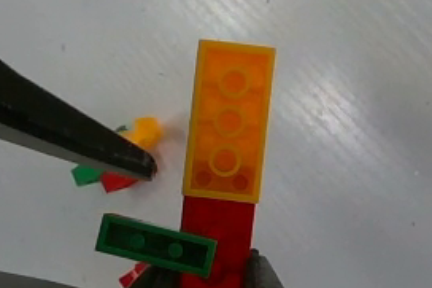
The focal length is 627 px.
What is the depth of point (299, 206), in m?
0.276
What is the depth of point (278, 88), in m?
0.271
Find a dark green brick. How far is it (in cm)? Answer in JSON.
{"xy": [154, 244], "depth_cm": 13.0}
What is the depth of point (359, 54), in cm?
25.0
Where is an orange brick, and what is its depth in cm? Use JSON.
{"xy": [235, 120], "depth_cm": 12.8}
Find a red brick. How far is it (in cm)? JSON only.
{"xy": [224, 250], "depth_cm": 13.6}
